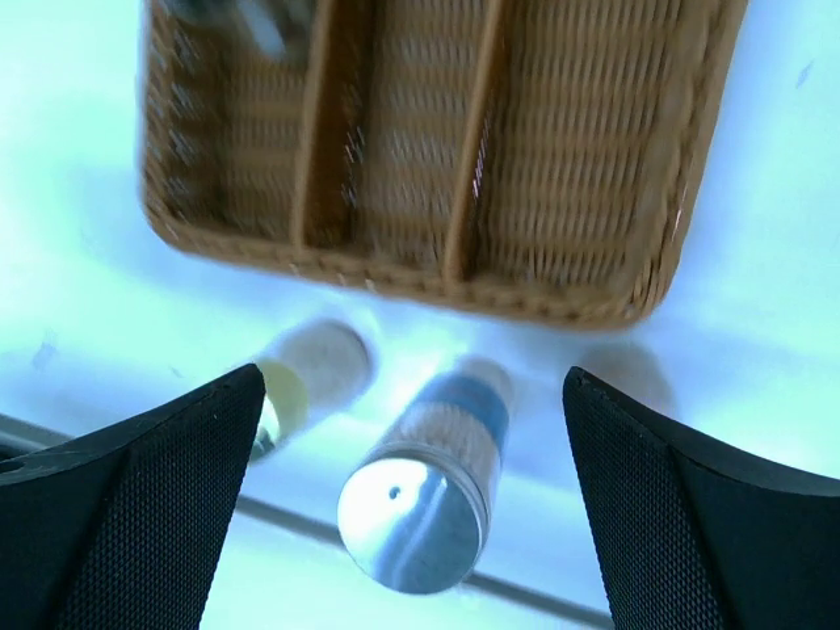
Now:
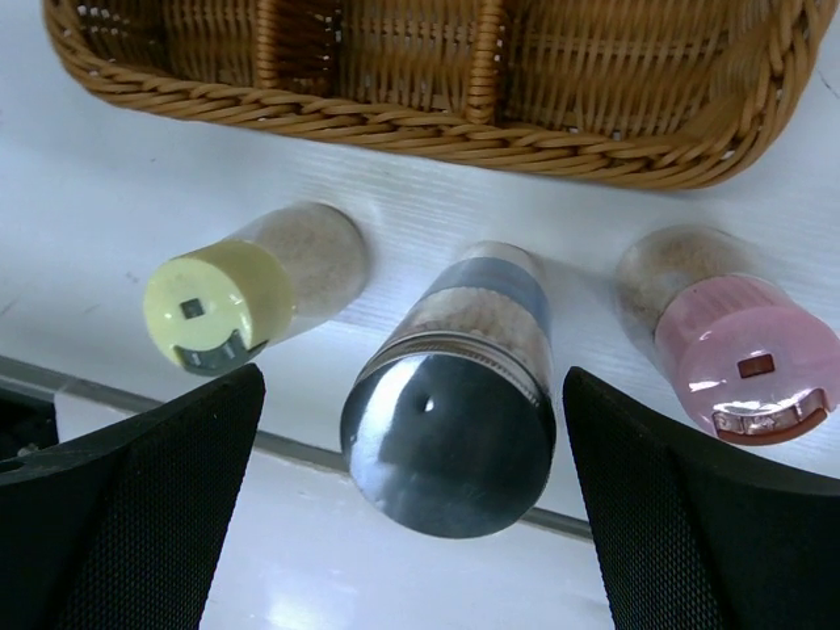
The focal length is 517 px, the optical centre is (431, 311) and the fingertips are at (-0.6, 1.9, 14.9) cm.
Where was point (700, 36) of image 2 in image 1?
[617, 213]
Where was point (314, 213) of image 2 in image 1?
[327, 331]
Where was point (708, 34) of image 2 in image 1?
[623, 213]
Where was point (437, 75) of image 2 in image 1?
[425, 229]
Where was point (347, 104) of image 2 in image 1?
[356, 259]
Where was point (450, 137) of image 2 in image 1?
[431, 291]
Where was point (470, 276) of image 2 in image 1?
[441, 393]
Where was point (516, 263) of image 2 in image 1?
[482, 377]
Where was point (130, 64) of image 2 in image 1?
[196, 221]
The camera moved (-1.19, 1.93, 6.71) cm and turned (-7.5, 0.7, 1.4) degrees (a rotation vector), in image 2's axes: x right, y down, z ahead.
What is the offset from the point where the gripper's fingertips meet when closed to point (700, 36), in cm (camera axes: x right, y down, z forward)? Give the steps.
Match in image 1: (617, 213)
Lens distortion: small
With the camera's turn undone = (617, 213) rotated by (7.5, -0.7, -1.4) degrees = (613, 137)
Parallax in y = 137 - 36 = 101 px
Pixels from centre = 137 - 311 = -174 px
Depth = (focal length * move down - pixels from centre * move ahead) / parallax = (517 * 1.93 - (-174) * 6.71) / 101 = (997.81 - (-1167.54)) / 101 = 2165.35 / 101 = 21.4 cm
Right of the camera ≈ 11.2 cm
Down from the camera ≈ -11.5 cm
Offset = (right, down, depth) - fingertips = (11.2, -11.5, 21.4) - (-0.6, 1.9, 14.9) = (11.8, -13.4, 6.5) cm
Between the fingers? no
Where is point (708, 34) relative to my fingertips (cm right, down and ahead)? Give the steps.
Match in image 1: (623, 213)
Lens distortion: small
With the camera's turn undone = (623, 213) rotated by (7.5, -0.7, -1.4) degrees = (619, 136)
Parallax in y = 136 - 34 = 102 px
Pixels from centre = 136 - 311 = -175 px
Depth = (focal length * move down - pixels from centre * move ahead) / parallax = (517 * 1.93 - (-175) * 6.71) / 102 = (997.81 - (-1174.25)) / 102 = 2172.06 / 102 = 21.3 cm
Right of the camera ≈ 11.6 cm
Down from the camera ≈ -11.6 cm
Offset = (right, down, depth) - fingertips = (11.6, -11.6, 21.3) - (-0.6, 1.9, 14.9) = (12.2, -13.5, 6.4) cm
Between the fingers? no
